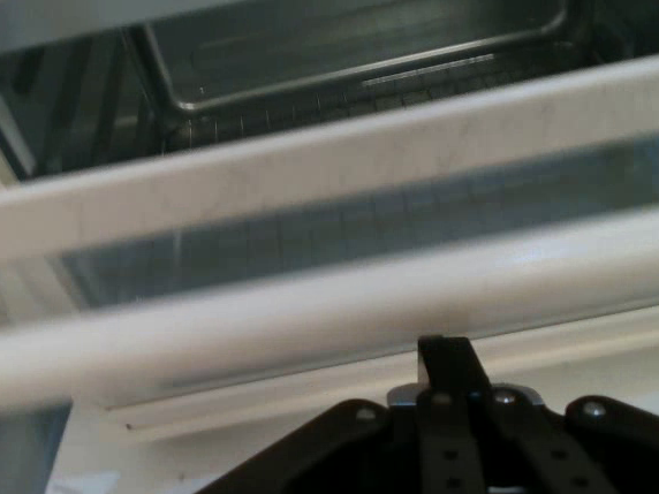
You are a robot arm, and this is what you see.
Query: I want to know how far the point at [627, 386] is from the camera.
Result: 427 mm, roughly.
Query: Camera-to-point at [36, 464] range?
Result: Approximately 458 mm.
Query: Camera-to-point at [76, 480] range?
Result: The depth is 444 mm.
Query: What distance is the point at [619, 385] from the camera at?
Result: Estimated at 429 mm.
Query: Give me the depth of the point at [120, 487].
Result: Around 436 mm.
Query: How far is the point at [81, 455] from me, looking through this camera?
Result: Approximately 458 mm.
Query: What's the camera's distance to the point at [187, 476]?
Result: Roughly 434 mm.
